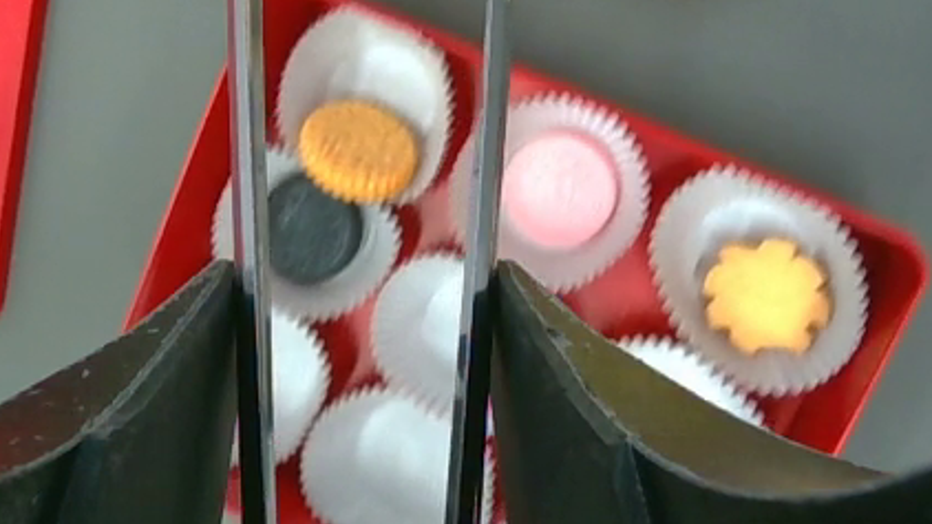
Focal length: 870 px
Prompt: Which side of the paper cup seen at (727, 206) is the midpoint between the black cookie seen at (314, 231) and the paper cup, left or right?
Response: left

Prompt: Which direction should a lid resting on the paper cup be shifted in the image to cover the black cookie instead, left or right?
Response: left

